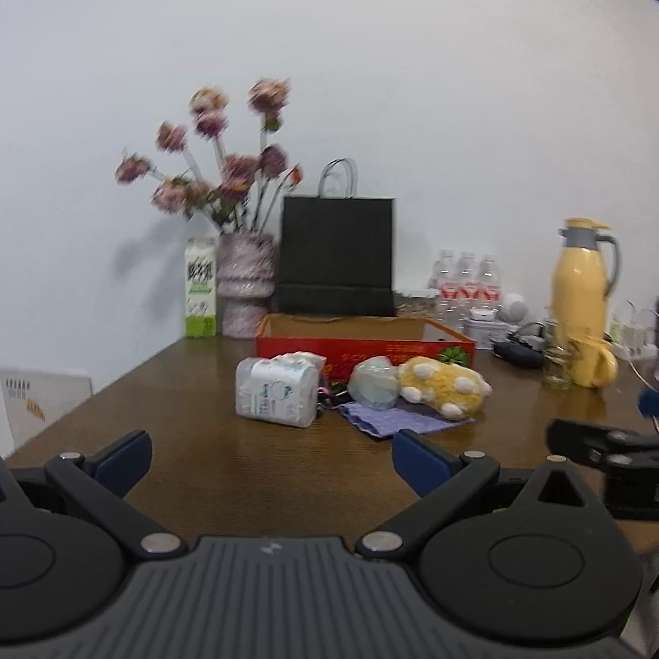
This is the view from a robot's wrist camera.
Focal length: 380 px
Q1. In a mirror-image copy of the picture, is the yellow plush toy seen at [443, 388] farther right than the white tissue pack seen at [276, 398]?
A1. no

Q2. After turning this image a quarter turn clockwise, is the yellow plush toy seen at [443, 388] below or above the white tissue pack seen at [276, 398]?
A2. below

